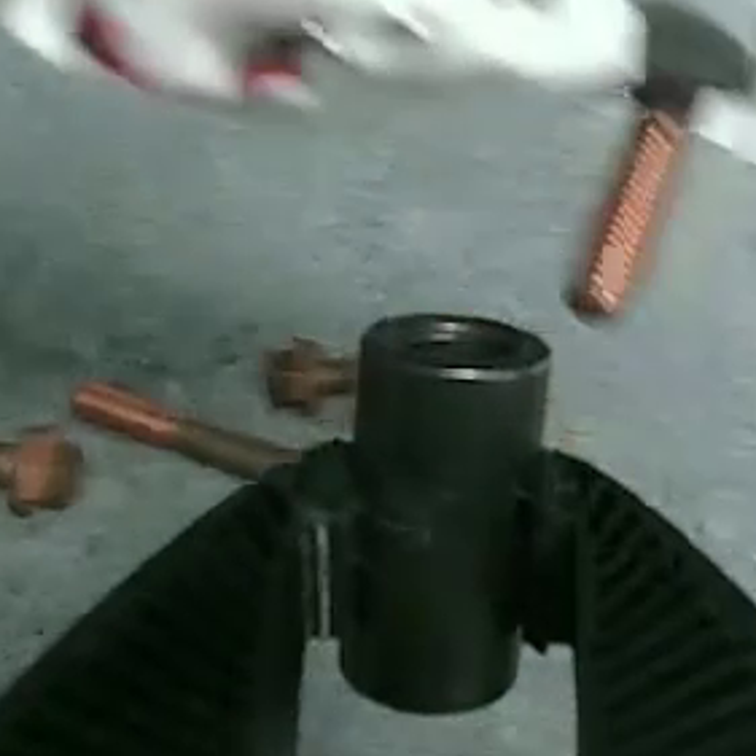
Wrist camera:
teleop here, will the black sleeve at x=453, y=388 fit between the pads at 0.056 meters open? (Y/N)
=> Y
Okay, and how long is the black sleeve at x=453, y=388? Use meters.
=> 0.039 meters
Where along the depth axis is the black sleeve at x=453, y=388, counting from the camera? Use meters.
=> 0.111 meters
